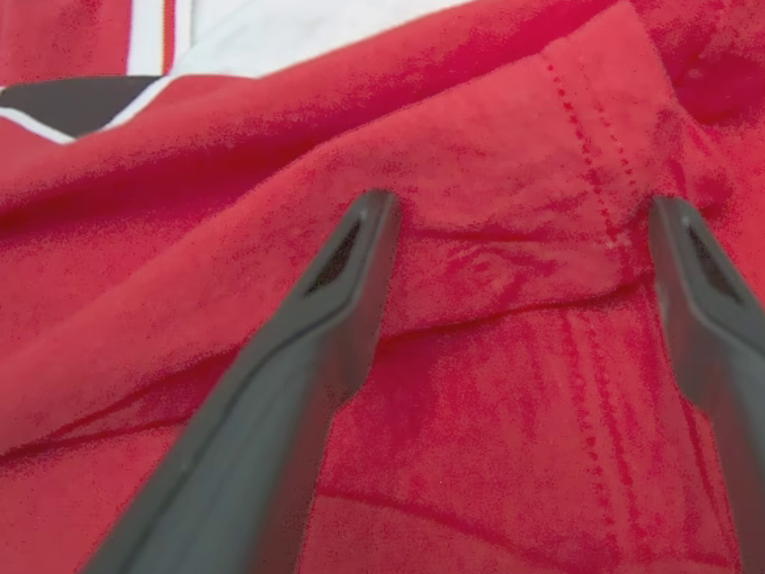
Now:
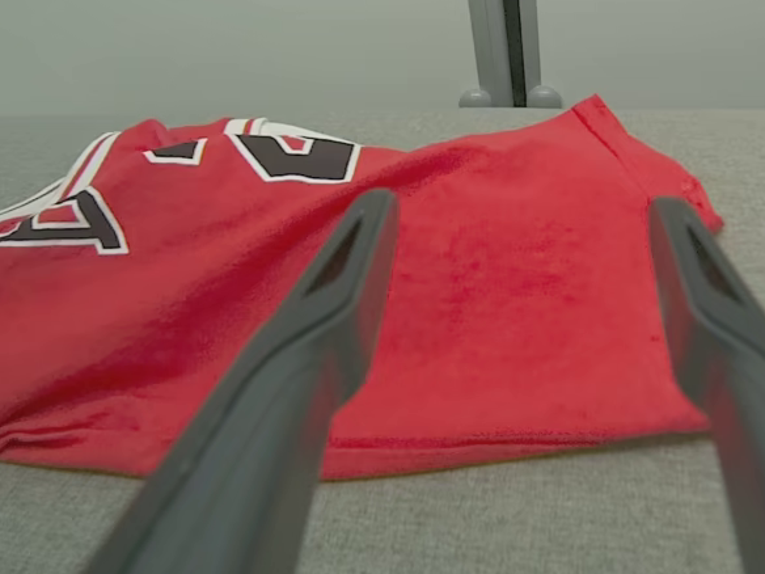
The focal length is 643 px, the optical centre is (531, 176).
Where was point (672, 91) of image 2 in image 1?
out of view
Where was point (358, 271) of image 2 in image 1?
on the gripper
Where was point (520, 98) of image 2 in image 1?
out of view
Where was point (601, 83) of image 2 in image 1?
out of view
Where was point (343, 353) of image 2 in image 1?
on the gripper
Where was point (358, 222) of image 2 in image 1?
on the gripper
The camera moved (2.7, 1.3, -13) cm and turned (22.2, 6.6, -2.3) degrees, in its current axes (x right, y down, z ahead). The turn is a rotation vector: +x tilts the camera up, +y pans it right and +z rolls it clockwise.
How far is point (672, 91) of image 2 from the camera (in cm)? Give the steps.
In image 1: out of view, so can't triangulate
Depth by eye ≈ 70.4 cm
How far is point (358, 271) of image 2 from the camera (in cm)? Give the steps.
In image 1: it moves with the camera, so can't triangulate
Depth by eye ≈ 8.7 cm
